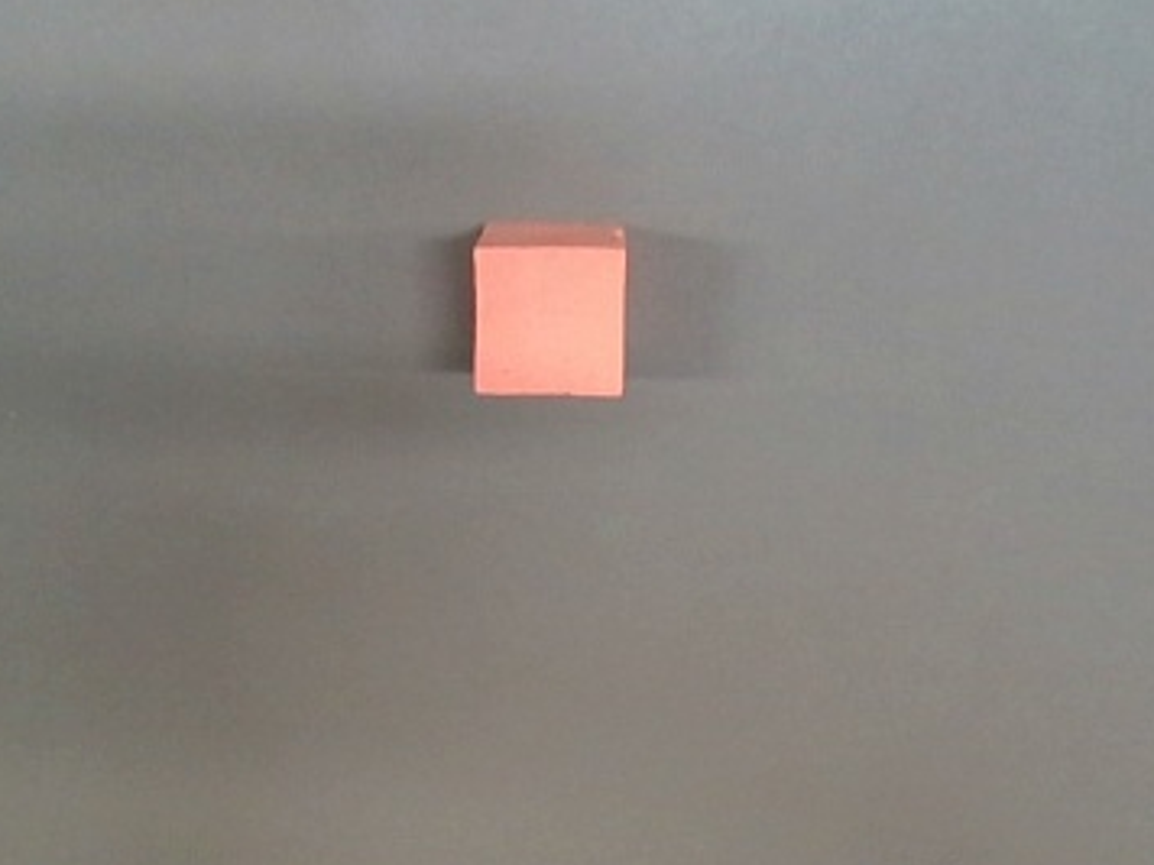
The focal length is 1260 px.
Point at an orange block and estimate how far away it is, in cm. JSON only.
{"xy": [552, 280], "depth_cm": 48.0}
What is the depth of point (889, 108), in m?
0.517
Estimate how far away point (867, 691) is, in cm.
61.0
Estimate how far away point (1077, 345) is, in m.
0.550
